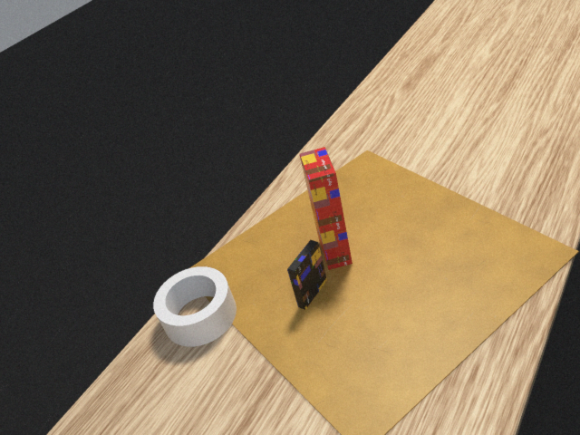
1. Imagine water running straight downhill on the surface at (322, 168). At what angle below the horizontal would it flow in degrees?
0
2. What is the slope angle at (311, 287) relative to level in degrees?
90
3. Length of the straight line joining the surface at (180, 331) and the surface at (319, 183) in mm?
280
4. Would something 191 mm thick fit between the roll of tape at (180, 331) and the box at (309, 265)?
no
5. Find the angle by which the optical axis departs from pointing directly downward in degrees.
50
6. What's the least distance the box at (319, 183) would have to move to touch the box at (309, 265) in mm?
19
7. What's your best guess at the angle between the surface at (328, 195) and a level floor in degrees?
90
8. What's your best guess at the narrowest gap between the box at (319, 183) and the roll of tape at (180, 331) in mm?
149
